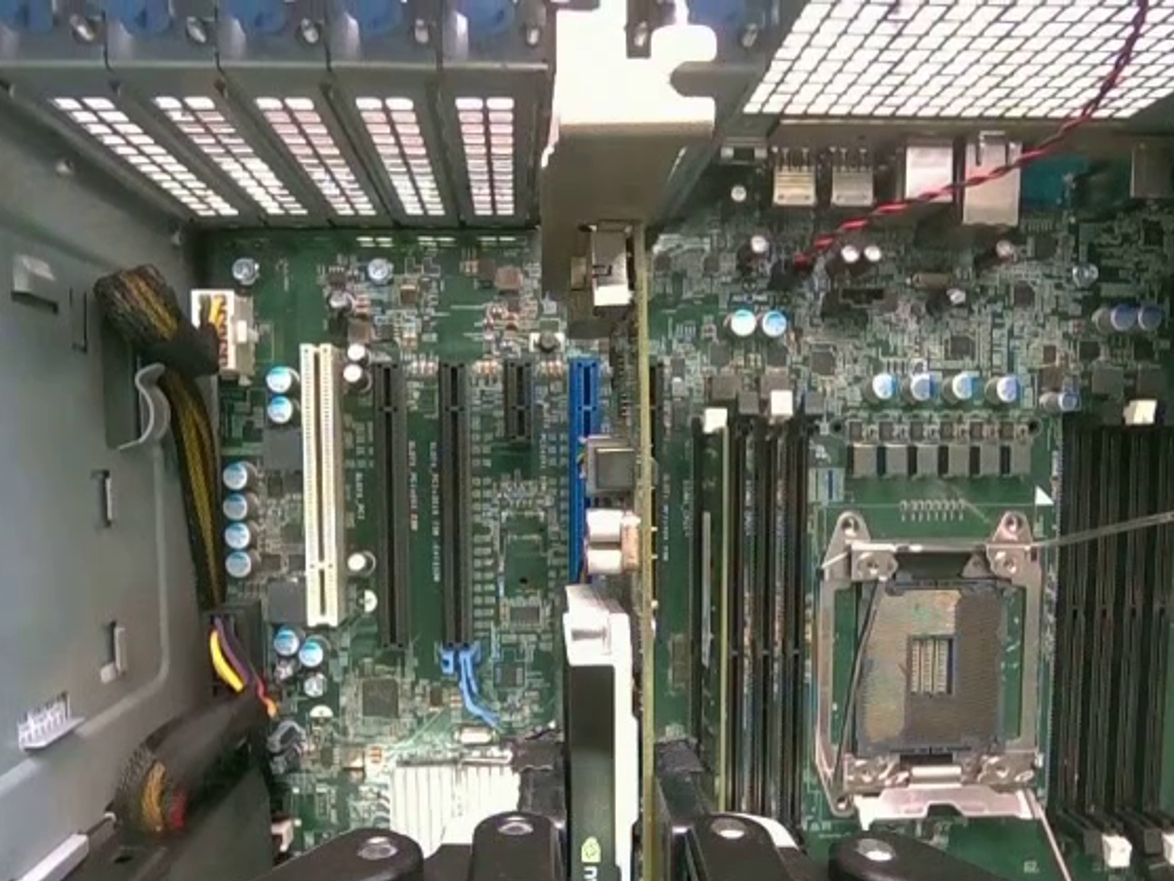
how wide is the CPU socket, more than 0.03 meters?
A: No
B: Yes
B
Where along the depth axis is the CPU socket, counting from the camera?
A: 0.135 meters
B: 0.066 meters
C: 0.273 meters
C
